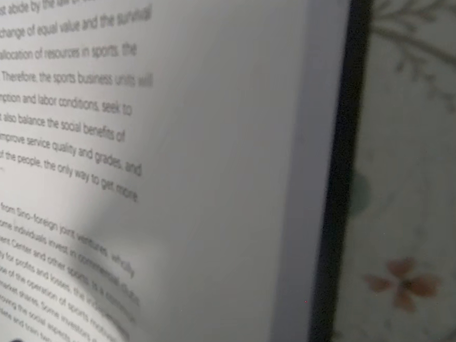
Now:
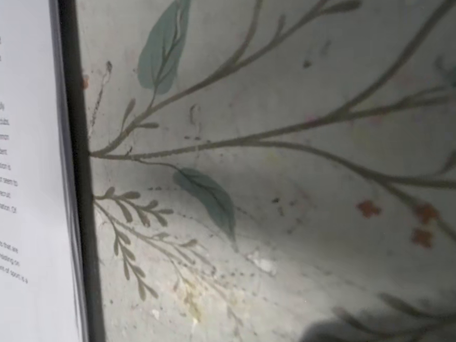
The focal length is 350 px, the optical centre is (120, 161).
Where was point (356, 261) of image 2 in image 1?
out of view
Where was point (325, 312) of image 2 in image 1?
out of view
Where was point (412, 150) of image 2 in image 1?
out of view
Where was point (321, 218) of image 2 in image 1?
out of view
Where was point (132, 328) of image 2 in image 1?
out of view
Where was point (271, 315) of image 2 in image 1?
out of view
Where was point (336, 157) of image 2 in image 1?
out of view
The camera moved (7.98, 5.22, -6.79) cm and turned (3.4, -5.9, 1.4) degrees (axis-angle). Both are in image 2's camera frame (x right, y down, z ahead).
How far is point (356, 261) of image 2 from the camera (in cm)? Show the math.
Same point in image 1: out of view, so can't triangulate
Depth ≈ 8.2 cm
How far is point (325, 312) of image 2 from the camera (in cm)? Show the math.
Same point in image 1: out of view, so can't triangulate
Depth ≈ 8.8 cm
